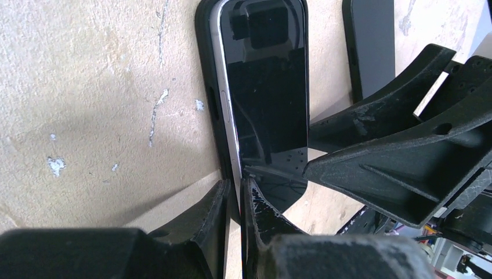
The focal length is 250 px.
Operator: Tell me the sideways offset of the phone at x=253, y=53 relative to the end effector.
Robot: Right by 0.010 metres
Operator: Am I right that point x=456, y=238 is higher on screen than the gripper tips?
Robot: No
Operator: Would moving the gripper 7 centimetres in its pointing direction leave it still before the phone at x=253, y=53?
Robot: No
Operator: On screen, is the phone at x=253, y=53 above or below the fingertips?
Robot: Above
